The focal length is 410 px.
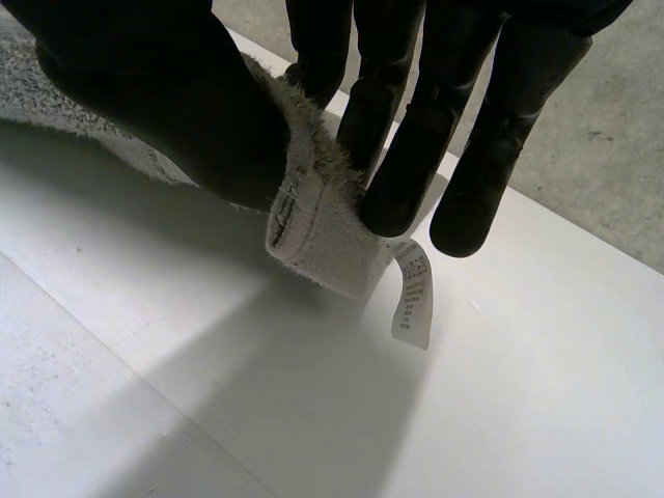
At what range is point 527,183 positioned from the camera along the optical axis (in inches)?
22.23

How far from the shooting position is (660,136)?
0.481 m

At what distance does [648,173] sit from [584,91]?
128 mm

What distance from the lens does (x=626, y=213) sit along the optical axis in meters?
0.523

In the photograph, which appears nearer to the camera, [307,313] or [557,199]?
[307,313]

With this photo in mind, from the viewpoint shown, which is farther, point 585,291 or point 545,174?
point 545,174

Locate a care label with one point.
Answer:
(414, 301)

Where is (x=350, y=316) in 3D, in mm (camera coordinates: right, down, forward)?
(13, 44, 253)

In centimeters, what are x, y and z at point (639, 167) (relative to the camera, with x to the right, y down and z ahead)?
(38.4, -9.6, 50.0)

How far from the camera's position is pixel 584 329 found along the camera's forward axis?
35.1cm

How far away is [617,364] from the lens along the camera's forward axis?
0.327 meters

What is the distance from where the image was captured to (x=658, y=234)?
51.5 cm

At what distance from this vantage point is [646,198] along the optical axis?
0.507 m

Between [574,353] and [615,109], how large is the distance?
34.1 centimetres

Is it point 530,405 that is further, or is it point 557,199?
point 557,199

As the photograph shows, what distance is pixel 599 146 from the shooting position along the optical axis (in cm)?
51.2

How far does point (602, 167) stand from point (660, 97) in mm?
94

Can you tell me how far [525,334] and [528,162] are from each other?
325 mm
